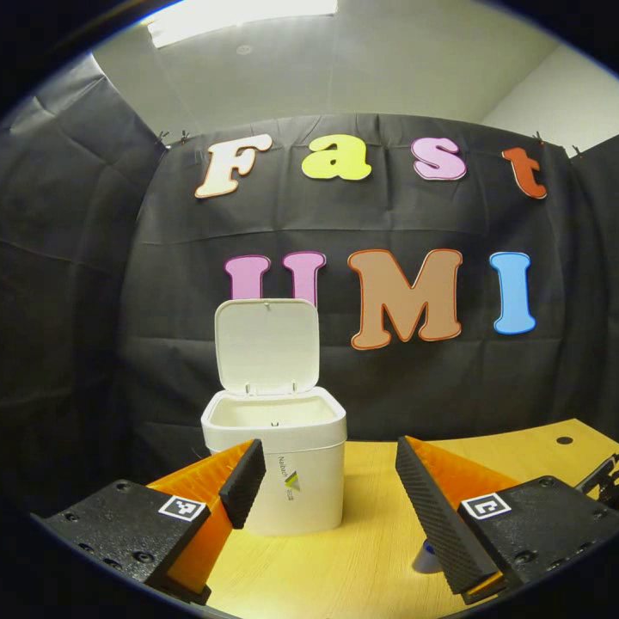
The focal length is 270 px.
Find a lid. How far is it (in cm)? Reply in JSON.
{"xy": [266, 327], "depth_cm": 46.5}
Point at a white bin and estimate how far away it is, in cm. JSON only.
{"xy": [273, 407], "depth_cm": 46.9}
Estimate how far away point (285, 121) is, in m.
0.807
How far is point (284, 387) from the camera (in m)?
0.484
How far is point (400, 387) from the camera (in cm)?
74.3
